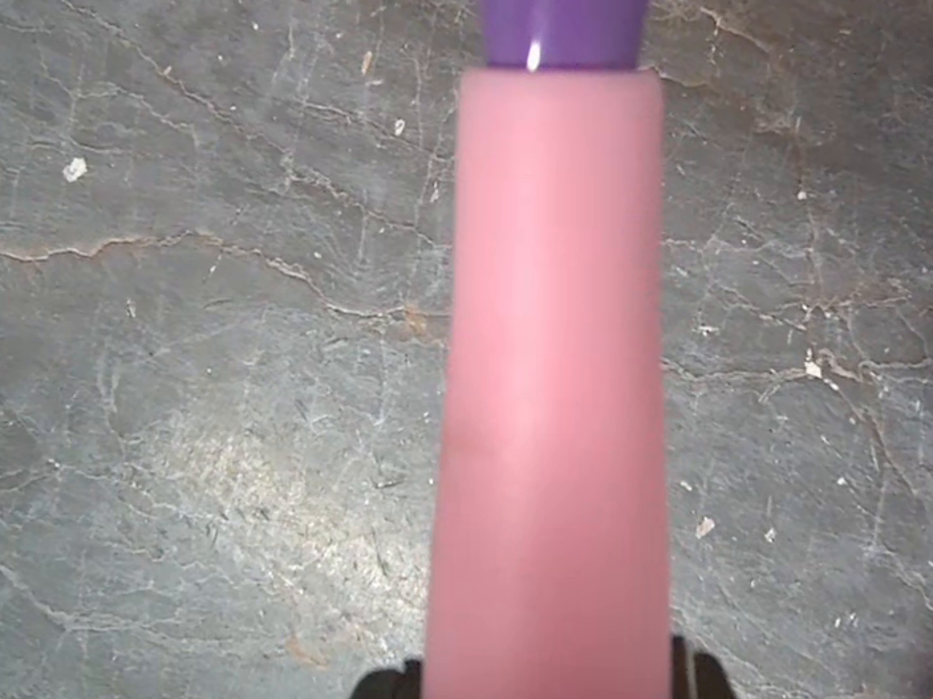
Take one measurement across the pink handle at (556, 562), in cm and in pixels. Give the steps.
Actual size: about 2.1 cm
Endpoints: (432, 561), (668, 564)
Size in pixels = sqrt((668 - 432)^2 + (564 - 561)^2) = 236 px
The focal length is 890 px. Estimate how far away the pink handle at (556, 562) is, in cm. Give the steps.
Distance from the camera = focal length * actual size / size in pixels = 890 * 2.1 / 236 = 7.9 cm
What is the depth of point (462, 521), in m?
0.077
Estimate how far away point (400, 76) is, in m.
0.279
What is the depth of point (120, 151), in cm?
28.8
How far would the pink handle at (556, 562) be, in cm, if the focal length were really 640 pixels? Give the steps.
Distance from the camera = focal length * actual size / size in pixels = 640 * 2.1 / 236 = 5.7 cm
